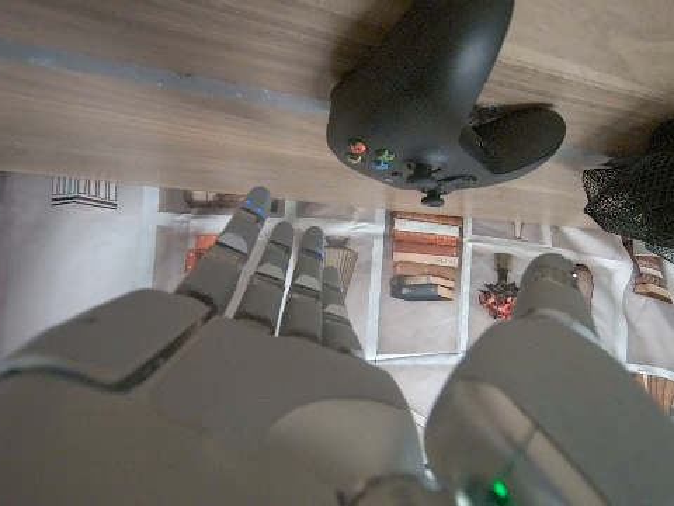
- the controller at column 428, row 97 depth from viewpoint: 125 millimetres
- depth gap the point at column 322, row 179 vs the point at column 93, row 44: 203 millimetres
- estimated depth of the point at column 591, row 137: 241 millimetres
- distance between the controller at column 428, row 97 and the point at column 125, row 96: 193 millimetres
